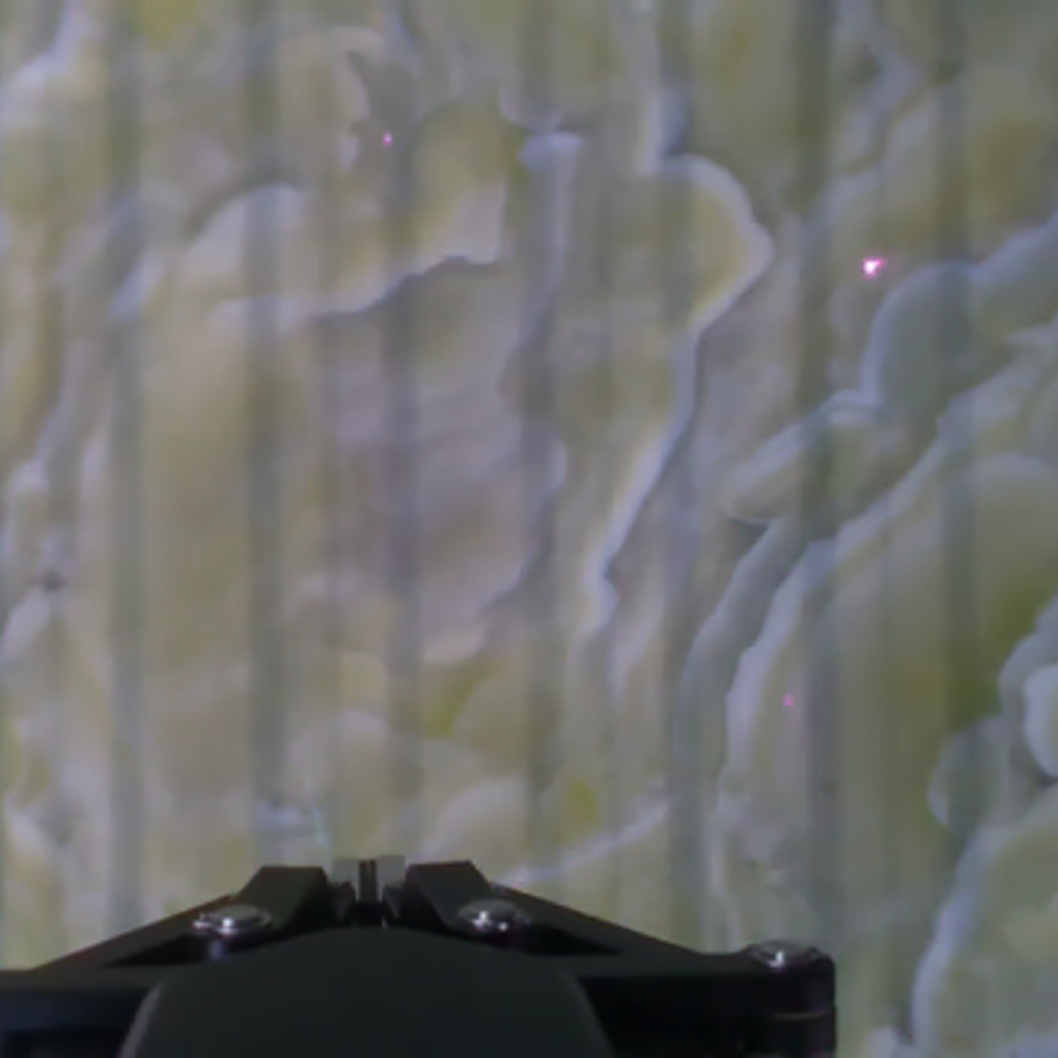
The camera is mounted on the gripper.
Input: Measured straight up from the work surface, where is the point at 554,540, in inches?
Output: about 0.0 inches
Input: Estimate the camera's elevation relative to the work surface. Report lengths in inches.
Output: about 14.5 inches
